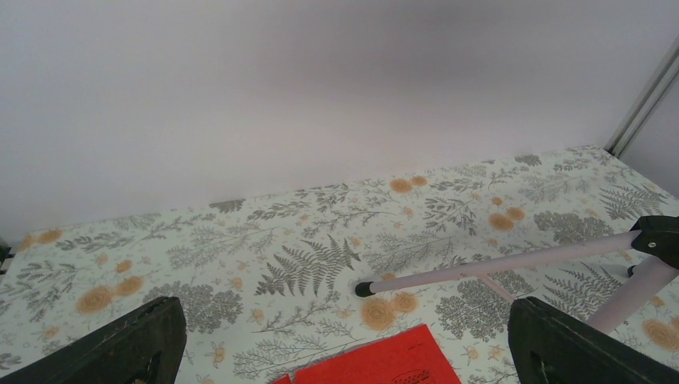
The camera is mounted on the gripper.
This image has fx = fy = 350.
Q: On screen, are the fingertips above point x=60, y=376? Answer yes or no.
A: Yes
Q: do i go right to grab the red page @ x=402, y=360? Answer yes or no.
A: Yes
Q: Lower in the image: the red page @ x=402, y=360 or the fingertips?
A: The red page @ x=402, y=360
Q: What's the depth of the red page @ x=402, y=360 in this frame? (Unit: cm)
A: Around 40.0 cm
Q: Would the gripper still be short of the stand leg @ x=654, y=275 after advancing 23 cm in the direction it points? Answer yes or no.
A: No
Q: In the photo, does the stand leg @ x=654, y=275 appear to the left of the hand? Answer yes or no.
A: No
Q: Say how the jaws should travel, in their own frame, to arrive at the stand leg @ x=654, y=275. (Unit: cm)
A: 23.2 cm right, 9.5 cm down, 13.8 cm forward
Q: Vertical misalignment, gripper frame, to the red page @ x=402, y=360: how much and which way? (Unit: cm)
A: 27.6 cm down
